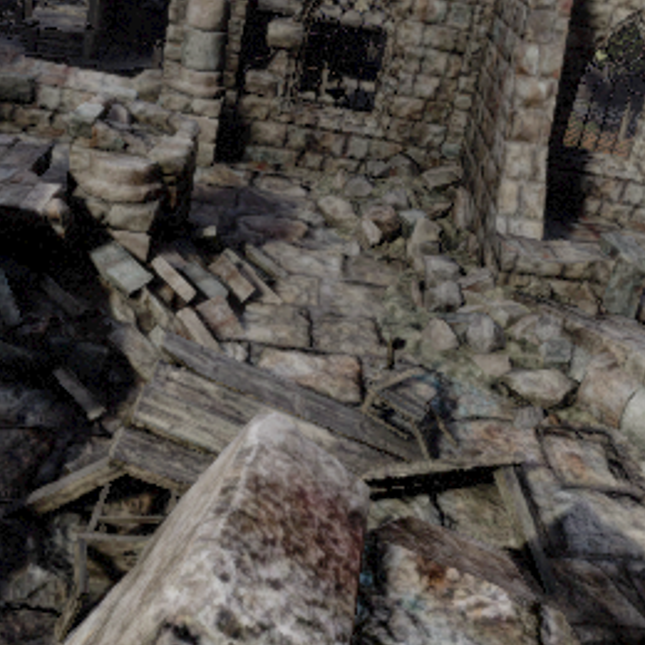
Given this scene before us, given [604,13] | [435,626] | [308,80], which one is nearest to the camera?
[435,626]

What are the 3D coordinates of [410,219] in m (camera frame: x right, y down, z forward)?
(1.43, -1.68, 12.63)

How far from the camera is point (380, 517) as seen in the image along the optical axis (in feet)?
25.3

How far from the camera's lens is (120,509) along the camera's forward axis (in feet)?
24.1

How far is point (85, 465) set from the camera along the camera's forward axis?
740cm

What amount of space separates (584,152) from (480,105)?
3143 millimetres

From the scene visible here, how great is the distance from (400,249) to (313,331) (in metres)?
3.06

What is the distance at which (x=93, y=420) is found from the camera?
8195mm

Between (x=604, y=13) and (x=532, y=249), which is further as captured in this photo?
(x=604, y=13)

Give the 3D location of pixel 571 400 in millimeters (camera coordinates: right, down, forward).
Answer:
(2982, 886, 9528)

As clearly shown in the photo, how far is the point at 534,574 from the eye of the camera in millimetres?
7350

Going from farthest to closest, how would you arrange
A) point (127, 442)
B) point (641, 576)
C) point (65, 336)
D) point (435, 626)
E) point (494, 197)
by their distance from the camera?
point (494, 197) → point (65, 336) → point (641, 576) → point (127, 442) → point (435, 626)

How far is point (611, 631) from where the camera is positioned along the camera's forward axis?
6982 millimetres

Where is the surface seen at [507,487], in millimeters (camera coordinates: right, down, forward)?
(1750, 1476, 7698)

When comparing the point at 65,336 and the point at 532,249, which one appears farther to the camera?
the point at 532,249

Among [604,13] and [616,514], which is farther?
[604,13]

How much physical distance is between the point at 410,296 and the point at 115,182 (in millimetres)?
4204

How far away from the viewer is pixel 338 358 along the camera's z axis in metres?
9.80

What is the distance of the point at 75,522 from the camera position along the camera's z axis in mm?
7169

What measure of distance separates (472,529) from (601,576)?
1.20m

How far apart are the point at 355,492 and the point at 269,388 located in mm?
6170

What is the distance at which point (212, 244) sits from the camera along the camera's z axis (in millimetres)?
10817

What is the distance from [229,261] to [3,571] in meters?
4.69
